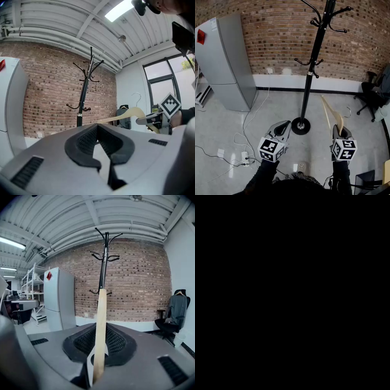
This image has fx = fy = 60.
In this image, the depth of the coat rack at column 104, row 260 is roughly 0.5 metres.
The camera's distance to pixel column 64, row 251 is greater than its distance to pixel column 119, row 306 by 0.4 metres.
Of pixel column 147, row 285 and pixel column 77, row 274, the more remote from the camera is pixel column 77, row 274.
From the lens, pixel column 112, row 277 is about 1.2 metres away.
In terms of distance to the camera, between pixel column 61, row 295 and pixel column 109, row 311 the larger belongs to pixel column 109, row 311.
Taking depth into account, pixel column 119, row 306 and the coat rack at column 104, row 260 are 1.1 metres apart.
